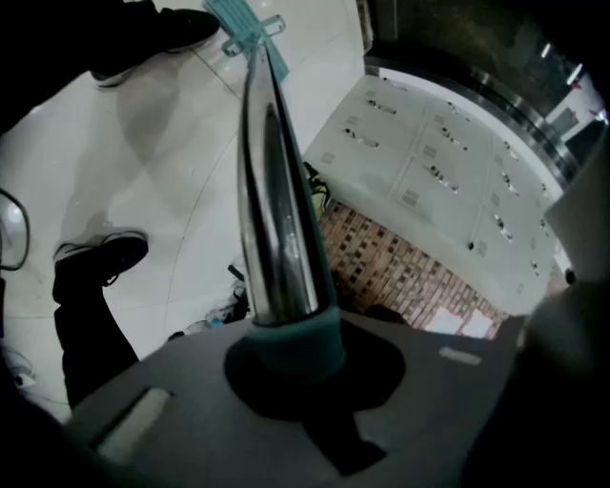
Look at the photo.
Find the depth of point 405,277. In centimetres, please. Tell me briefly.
Point 405,277 lies at roughly 87.3 cm from the camera.

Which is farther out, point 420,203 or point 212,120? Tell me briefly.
Between point 420,203 and point 212,120, the more distant from the lens is point 420,203.

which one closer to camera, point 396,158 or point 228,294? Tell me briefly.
Weighing point 396,158 against point 228,294 for camera distance, the nearer is point 396,158.

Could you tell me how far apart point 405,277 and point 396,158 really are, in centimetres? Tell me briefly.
The distance of point 405,277 from point 396,158 is about 76.6 cm.

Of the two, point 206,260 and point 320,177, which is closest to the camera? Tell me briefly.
Of point 206,260 and point 320,177, the lower depth value goes to point 206,260.

